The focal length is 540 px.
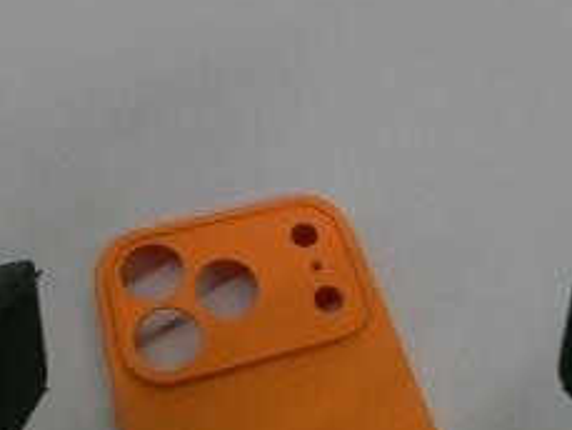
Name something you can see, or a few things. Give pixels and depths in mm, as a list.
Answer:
- case (266, 398): 133 mm

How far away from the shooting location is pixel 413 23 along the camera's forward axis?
0.744 feet

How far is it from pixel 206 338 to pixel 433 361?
6.6 cm

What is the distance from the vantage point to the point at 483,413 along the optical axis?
0.150 metres

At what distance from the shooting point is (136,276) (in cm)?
15.0

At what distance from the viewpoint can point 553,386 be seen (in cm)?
15.6

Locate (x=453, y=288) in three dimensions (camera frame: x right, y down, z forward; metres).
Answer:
(0.051, 0.023, 0.168)

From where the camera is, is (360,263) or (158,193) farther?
(158,193)

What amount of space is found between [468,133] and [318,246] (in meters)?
0.081

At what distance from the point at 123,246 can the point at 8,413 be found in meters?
0.075

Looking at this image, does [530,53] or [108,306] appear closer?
[108,306]

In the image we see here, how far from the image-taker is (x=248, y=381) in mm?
134

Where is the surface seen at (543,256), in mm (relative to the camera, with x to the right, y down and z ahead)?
(81, 13, 178)

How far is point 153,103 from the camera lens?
191 mm

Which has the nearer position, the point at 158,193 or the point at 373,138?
the point at 158,193

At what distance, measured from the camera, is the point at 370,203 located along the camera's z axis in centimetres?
18.0

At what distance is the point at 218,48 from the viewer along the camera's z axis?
0.208 m
